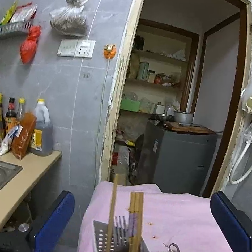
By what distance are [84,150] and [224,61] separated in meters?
1.41

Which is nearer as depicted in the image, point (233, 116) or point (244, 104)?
point (244, 104)

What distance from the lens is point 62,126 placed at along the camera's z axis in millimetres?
748

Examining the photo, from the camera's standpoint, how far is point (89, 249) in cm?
27.5

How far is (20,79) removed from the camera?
0.70m

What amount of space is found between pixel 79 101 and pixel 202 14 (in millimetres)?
1994

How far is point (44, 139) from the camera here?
2.178 ft

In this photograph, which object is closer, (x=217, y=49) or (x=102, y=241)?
(x=102, y=241)

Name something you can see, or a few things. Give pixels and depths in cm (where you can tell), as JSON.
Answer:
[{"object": "open doorway", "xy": [171, 80], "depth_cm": 199.7}, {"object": "fork", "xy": [121, 237], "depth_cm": 18.9}, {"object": "pink flowered cloth", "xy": [185, 215], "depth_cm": 42.1}, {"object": "white perforated utensil caddy", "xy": [98, 247]}, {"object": "grey cabinet", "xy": [177, 157], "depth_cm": 116.7}]

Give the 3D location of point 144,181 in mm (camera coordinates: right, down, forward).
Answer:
(160, 502, 1418)

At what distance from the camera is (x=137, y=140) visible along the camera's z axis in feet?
5.91

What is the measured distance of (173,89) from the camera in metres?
2.05

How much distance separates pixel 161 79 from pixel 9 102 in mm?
1737

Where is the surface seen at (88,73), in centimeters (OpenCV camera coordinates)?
(-17.4, -24.3, 70.8)

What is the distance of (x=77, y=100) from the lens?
73.0 centimetres

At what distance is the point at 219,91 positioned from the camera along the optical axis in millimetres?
1289

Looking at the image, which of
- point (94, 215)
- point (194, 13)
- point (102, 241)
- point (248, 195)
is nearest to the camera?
point (102, 241)

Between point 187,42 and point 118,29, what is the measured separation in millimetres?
1640
